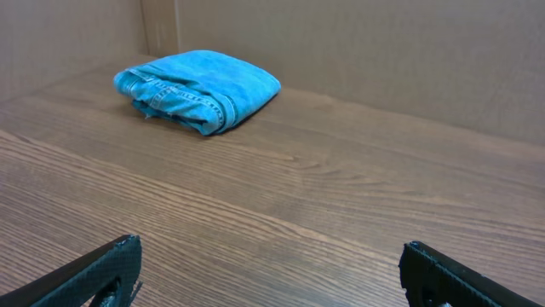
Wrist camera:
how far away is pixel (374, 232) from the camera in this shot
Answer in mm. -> Roughly 313 millimetres from the viewpoint.
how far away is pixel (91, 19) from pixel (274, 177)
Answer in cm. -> Somewhere around 51.5 centimetres.
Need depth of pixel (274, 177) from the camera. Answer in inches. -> The depth is 14.6 inches.
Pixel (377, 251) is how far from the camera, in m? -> Depth: 0.293 metres.
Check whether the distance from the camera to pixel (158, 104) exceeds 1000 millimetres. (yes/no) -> No
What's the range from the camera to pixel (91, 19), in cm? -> Estimated at 55.5 centimetres.
